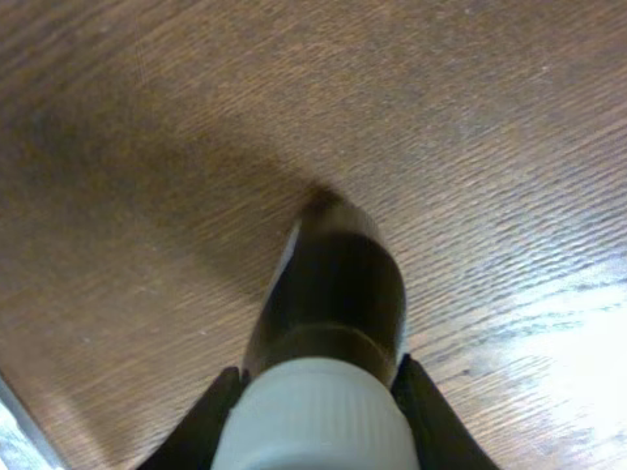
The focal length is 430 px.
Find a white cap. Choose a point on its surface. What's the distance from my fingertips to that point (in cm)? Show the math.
Where the fingertips would meet: pixel (297, 389), depth ≈ 9.5 cm
White cap: pixel (318, 419), depth ≈ 6.1 cm
Ahead = object depth - fingertip depth = 6.1 - 9.5 = -3.4 cm
Right of the fingertips ≈ 0.3 cm
Down from the fingertips ≈ -0.8 cm
Distance = sqrt(ahead^2 + right^2 + down^2) = sqrt((-3.4)^2 + 0.3^2 + (-0.8)^2) = 3.5 cm
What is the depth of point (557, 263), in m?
0.160
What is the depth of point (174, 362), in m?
0.171
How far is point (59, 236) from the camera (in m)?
0.162
